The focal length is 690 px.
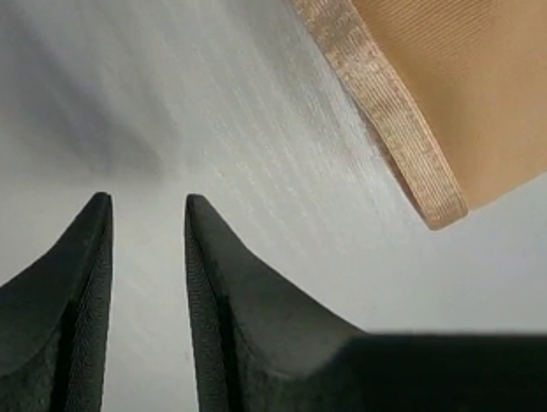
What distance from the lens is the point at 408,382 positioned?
0.035 m

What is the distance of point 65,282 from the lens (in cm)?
9.3

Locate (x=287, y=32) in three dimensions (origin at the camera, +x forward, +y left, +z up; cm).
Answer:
(13.6, -0.3, 3.4)

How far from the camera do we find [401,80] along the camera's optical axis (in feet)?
0.378

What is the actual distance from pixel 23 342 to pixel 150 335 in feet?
0.453

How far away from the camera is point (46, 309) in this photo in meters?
0.084

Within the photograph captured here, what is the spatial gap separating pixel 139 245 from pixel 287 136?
0.048 meters

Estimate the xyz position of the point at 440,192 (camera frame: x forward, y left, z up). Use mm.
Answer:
(135, -30, 3)

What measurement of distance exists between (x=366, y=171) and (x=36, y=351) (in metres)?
0.118

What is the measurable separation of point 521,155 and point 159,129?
0.071 meters

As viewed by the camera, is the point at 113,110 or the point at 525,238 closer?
the point at 113,110

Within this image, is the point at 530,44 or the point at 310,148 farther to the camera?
the point at 310,148

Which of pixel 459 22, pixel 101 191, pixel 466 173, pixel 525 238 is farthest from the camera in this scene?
pixel 525 238

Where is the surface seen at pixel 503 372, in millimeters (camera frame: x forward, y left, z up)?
(37, -11, -8)

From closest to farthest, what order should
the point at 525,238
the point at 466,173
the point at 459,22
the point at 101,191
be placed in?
the point at 459,22 < the point at 466,173 < the point at 101,191 < the point at 525,238

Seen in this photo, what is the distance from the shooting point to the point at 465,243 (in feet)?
0.679

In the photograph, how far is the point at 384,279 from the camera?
21.1 centimetres

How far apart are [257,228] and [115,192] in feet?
0.132

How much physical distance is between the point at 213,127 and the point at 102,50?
3.2 centimetres

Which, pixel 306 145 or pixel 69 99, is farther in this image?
pixel 306 145

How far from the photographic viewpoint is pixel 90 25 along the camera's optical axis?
0.123 m

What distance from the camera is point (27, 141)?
14.0 centimetres

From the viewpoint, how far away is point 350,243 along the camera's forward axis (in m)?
0.195
